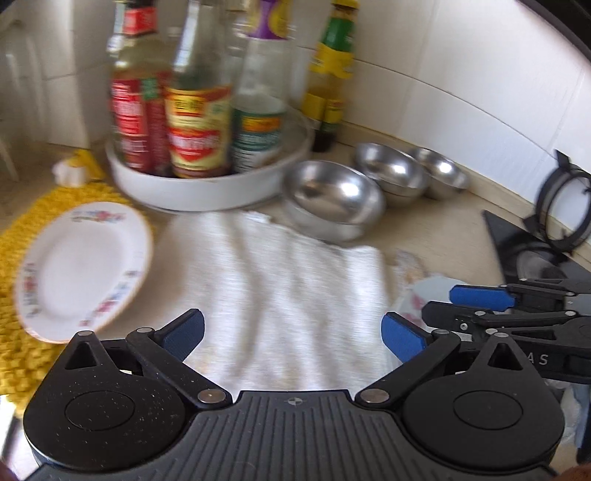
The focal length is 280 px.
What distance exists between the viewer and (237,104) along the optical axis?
24.4 centimetres

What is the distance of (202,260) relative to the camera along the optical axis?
10.33 inches

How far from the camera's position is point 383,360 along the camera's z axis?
0.734 feet

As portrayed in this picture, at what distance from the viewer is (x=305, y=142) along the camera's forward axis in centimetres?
35.3

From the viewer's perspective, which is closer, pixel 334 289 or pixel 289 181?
pixel 334 289

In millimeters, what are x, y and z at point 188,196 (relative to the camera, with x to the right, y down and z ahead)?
(-115, -57, 275)

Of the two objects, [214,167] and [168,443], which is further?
[214,167]

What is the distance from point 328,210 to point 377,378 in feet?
0.616

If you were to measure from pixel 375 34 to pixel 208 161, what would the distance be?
35.2 centimetres

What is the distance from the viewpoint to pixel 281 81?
246 mm

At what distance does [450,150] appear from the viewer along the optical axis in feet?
1.458

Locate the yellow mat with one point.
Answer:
[22, 348]

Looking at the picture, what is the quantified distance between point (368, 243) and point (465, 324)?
0.618 feet

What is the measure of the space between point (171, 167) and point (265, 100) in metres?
0.127

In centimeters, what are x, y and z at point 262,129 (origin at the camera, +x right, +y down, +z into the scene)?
(-3.5, -12.5, 26.7)

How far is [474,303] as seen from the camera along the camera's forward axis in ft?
0.611

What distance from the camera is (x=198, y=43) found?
17.3cm

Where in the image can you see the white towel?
[273, 281]

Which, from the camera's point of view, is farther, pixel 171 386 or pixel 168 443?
pixel 171 386
